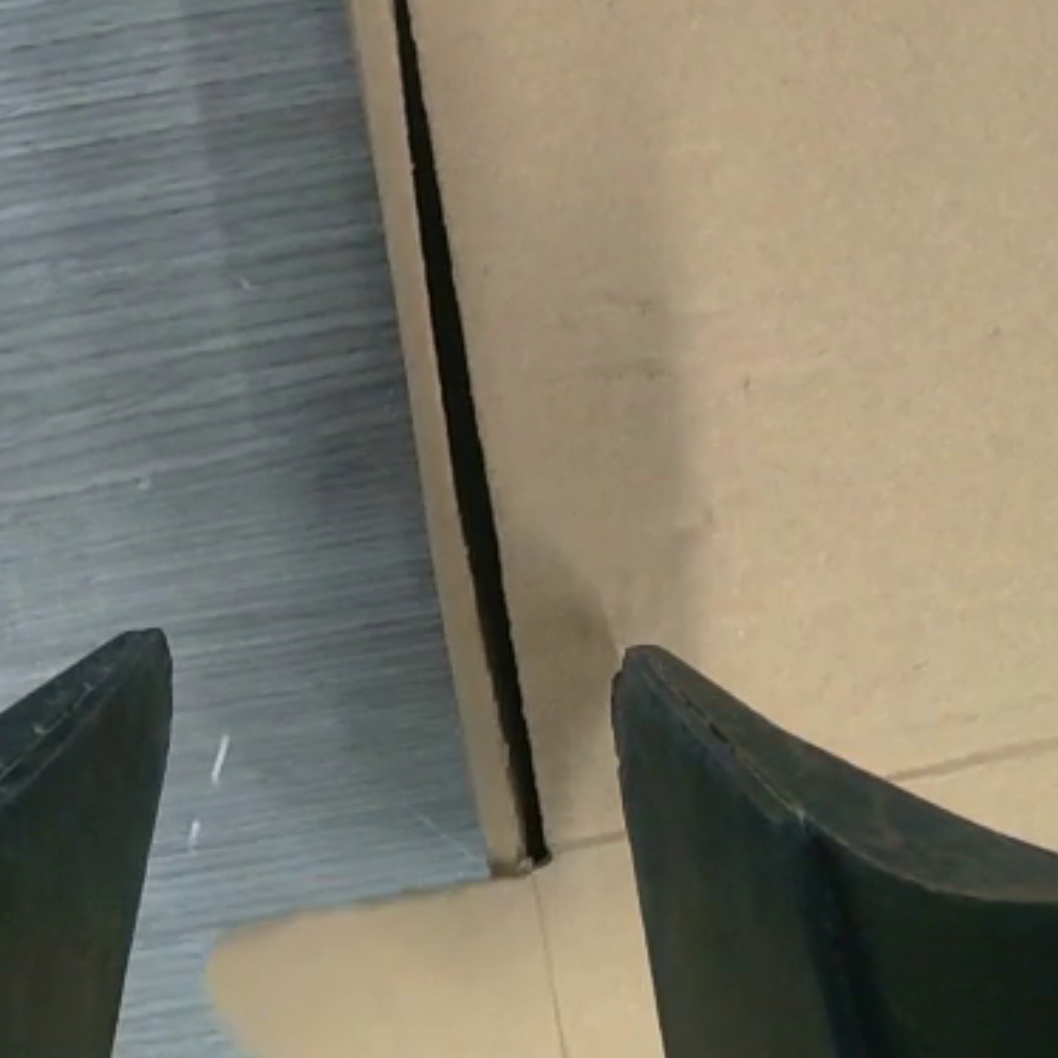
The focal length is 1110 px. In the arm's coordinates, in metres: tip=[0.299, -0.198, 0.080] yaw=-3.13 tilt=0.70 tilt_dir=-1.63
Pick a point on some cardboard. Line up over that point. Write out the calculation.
Cardboard: pixel (864, 253)
Spot straight below the gripper: (363, 548)
Error right in the image ≈ 0.087 m
Error up in the image ≈ 0.056 m
Image right, in the arm's axes = (cos(yaw), sin(yaw)) = (cos(-3.13), sin(-3.13)) = (-1.000, -0.012)
Image up, in the arm's axes = (-sin(yaw), cos(yaw)) = (0.012, -1.000)
Move = error right · image right + error up · image up = 0.087 · (-1.000, -0.012) + 0.056 · (0.012, -1.000) = (-0.086, -0.057) m
Target = tip + move = (0.299, -0.198) + (-0.086, -0.057) = (0.213, -0.255) m
Length of the move = √((-0.086)² + (-0.057)²) = 0.103 m
Already lined up (within 0.02 m)? 0.103 ≥ 0.02, so no
